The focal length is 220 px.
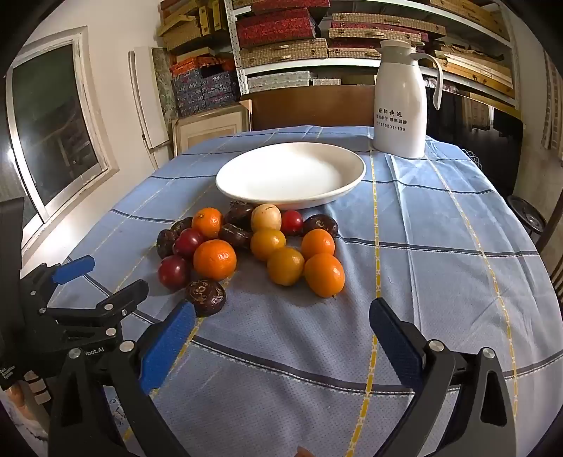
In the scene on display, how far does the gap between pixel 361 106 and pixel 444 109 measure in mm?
527

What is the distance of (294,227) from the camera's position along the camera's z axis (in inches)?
10.19

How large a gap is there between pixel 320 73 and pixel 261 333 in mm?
1416

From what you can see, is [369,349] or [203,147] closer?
[369,349]

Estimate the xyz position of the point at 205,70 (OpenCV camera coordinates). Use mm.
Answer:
(-583, -1269, 1177)

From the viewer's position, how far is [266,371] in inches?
5.74

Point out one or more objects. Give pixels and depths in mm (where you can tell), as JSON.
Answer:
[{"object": "tall white jug", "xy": [404, 101], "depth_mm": 353}, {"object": "window", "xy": [52, 126]}, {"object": "empty white plate", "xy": [291, 174], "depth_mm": 389}]

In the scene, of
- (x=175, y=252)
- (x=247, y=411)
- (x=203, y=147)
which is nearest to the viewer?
(x=247, y=411)

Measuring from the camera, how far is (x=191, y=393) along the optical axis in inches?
5.15

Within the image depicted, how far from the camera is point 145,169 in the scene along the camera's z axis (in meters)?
1.26

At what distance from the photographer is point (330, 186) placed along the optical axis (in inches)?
13.49

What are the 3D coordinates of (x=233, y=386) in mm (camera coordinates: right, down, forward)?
(-38, 113, 137)

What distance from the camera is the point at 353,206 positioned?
0.995 ft

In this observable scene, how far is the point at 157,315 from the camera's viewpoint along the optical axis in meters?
0.20

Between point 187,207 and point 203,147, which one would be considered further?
point 203,147

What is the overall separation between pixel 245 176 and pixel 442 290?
0.37m

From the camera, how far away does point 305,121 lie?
1.17 meters

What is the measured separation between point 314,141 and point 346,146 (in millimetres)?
103
